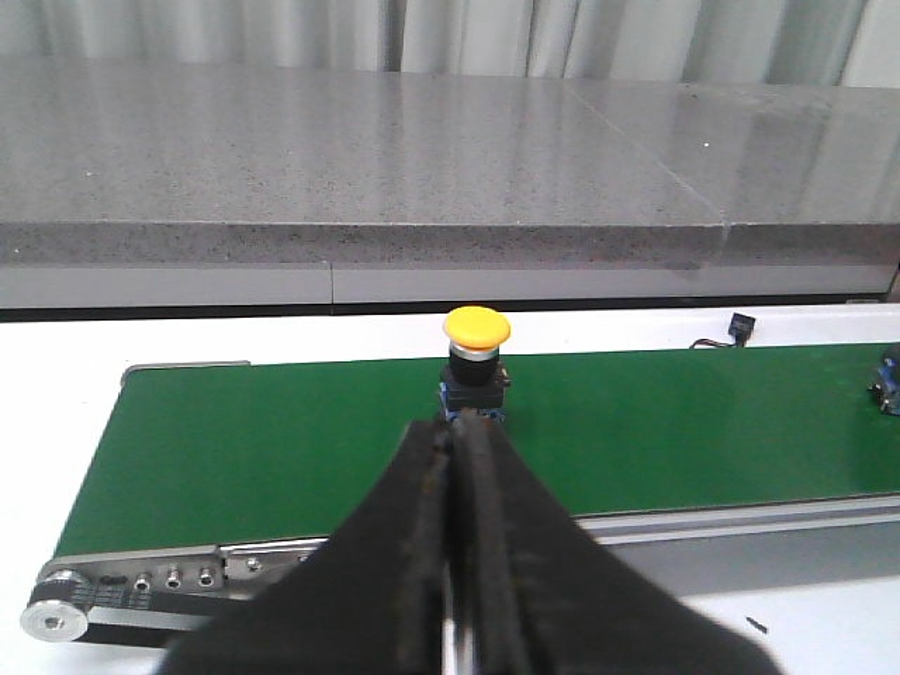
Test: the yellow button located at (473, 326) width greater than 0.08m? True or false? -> False
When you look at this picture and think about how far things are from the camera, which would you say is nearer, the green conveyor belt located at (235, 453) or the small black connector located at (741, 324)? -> The green conveyor belt
